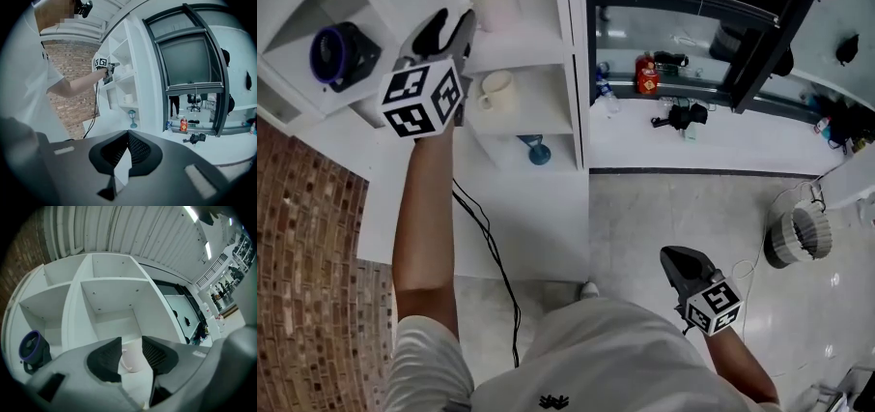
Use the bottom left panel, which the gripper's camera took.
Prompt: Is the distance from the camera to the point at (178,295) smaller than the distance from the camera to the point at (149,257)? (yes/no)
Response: no

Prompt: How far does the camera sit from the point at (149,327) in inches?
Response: 11.0 in.

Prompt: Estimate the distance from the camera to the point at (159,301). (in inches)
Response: Roughly 8.2 in from the viewpoint.

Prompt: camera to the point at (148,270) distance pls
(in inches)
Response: The camera is 54.1 in from the point at (148,270).

